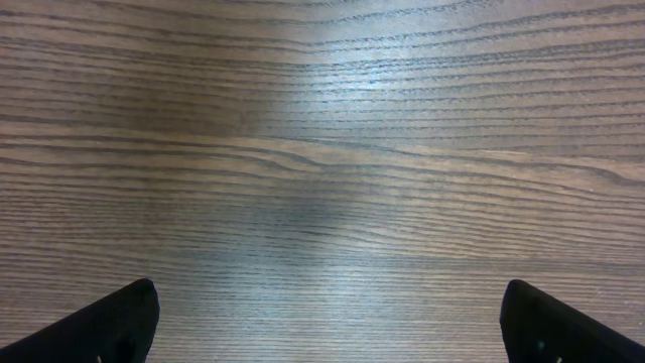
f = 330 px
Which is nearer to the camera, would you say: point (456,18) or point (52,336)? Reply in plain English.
Point (52,336) is closest.
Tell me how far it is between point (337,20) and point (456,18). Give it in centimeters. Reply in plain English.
Around 6.5 cm, point to point.
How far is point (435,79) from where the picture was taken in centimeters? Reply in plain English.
Around 18.4 cm.
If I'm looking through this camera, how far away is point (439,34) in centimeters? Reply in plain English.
17.7 cm, roughly.
